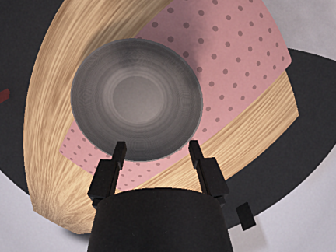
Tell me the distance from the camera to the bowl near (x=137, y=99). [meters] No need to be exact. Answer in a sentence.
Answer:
The distance between the lens and the bowl near (x=137, y=99) is 0.21 metres.
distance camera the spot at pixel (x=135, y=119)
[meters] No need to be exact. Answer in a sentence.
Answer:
The distance from the camera to the spot at pixel (x=135, y=119) is 0.23 metres.
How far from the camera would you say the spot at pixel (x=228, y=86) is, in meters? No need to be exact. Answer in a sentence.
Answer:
The estimated depth of the spot at pixel (x=228, y=86) from the camera is 0.21 metres.
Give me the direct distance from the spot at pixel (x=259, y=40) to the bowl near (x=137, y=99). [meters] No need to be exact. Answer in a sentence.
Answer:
The distance of the spot at pixel (x=259, y=40) from the bowl near (x=137, y=99) is about 0.23 metres.
